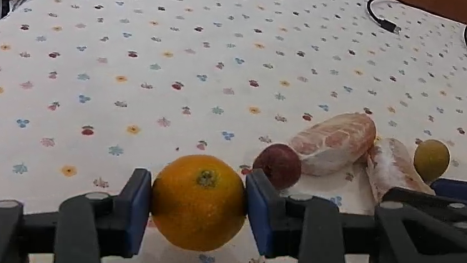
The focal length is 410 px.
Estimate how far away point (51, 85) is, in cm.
24.9
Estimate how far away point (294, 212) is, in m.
0.107
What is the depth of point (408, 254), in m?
0.069
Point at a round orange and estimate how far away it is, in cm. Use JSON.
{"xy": [198, 202], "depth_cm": 13.2}
